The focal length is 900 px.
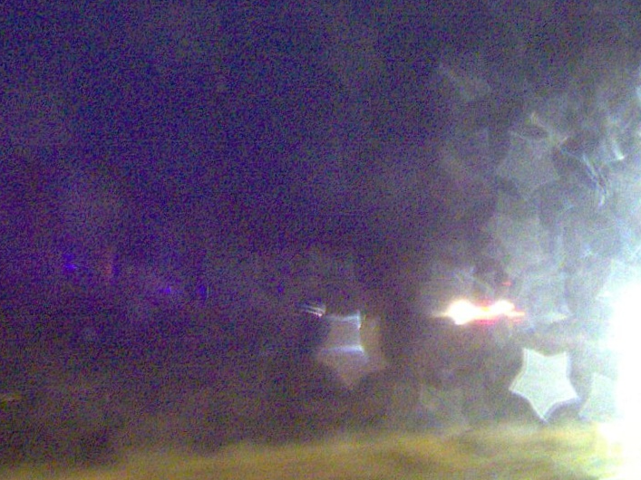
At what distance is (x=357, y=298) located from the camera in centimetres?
5804

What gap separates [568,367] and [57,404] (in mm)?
21584

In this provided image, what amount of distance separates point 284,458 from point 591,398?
32.4 feet

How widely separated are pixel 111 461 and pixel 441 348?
1366cm

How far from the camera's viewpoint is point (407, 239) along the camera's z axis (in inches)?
2352

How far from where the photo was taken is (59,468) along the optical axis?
34539 millimetres

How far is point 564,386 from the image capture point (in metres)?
26.2

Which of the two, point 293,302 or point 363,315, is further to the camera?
point 293,302

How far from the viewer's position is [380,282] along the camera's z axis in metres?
59.0

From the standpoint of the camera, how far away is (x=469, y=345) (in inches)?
1446

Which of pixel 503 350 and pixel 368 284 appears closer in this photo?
pixel 503 350

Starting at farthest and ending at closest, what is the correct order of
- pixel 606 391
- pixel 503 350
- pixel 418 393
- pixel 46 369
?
pixel 46 369 > pixel 503 350 > pixel 418 393 > pixel 606 391

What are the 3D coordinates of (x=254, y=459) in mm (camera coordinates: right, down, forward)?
(-1940, 6553, 27972)

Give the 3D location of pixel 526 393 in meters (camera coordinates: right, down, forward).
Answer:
(6.07, 4.34, 25.68)

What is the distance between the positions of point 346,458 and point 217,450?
23.6 feet

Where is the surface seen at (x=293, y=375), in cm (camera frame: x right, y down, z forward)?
(-98, 530, 3655)

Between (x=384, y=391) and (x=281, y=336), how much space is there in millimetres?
42705

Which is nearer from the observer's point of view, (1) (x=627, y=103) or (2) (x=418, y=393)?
(1) (x=627, y=103)

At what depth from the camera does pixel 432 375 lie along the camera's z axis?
108 feet

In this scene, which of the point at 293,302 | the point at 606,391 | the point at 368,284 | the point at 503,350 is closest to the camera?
the point at 606,391

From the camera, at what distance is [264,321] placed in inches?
2969

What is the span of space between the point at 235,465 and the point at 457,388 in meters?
7.75

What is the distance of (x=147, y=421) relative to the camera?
35.3m
